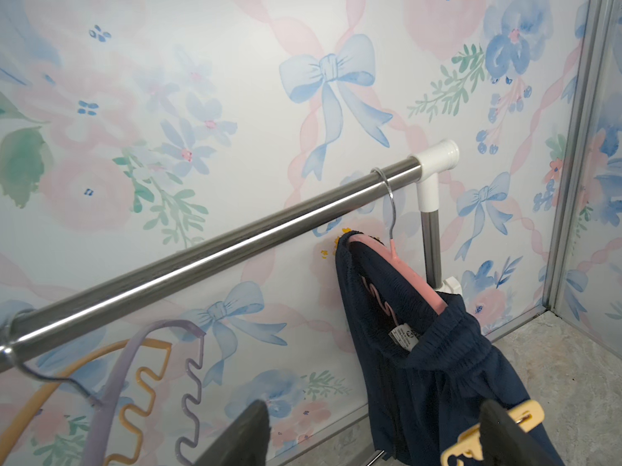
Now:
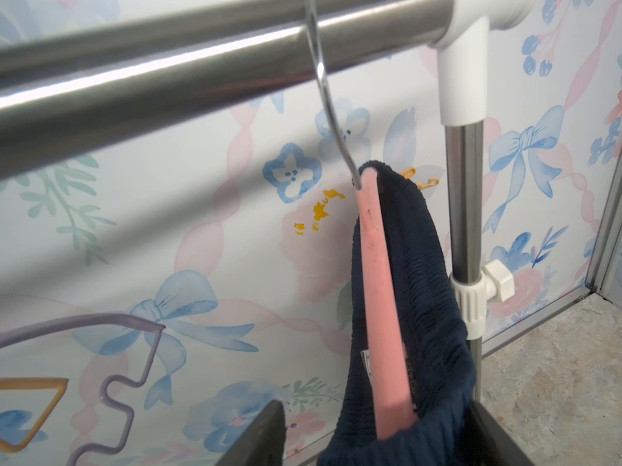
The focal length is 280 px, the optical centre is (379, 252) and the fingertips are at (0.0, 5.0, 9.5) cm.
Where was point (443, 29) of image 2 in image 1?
[419, 178]
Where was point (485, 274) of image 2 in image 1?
[446, 283]
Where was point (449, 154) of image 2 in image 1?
[422, 223]
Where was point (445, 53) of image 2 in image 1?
[420, 184]
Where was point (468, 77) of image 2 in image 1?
[430, 193]
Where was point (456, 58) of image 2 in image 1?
[424, 186]
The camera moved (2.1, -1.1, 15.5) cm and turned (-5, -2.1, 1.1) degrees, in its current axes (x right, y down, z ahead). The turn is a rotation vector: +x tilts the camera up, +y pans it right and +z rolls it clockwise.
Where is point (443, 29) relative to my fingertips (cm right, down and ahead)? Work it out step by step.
Same point in image 1: (419, 178)
Lens distortion: small
With the camera's turn undone = (419, 178) rotated by (5, 2.1, -1.1) degrees = (429, 150)
Parallax in y = 150 - 29 = 121 px
Pixels from centre = 150 - 252 = -102 px
Depth = (focal length * move down - pixels from centre * move ahead) / parallax = (280 * (-1.1) - (-102) * 15.5) / 121 = (-308 - (-1581)) / 121 = 1273 / 121 = 10.5 cm
Right of the camera: about 2.4 cm
Down from the camera: about -7.8 cm
From the fingertips = (right, down, depth) - fingertips = (2.4, -7.8, 10.5) - (0.0, 5.0, 9.5) = (2.4, -12.8, 1.0) cm
Is that point where the fingertips would close? no
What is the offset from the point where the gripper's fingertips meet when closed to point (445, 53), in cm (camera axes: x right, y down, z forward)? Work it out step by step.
Same point in image 1: (420, 184)
Lens distortion: small
With the camera's turn undone = (420, 184) rotated by (5, 2.1, -1.1) degrees = (430, 156)
Parallax in y = 156 - 53 = 103 px
Pixels from centre = 156 - 252 = -96 px
Depth = (focal length * move down - pixels from centre * move ahead) / parallax = (280 * (-1.1) - (-96) * 15.5) / 103 = (-308 - (-1488)) / 103 = 1180 / 103 = 11.5 cm
Right of the camera: about 2.7 cm
Down from the camera: about -7.7 cm
From the fingertips = (right, down, depth) - fingertips = (2.7, -7.7, 11.5) - (0.0, 5.0, 9.5) = (2.7, -12.7, 2.0) cm
Is that point where the fingertips would close? no
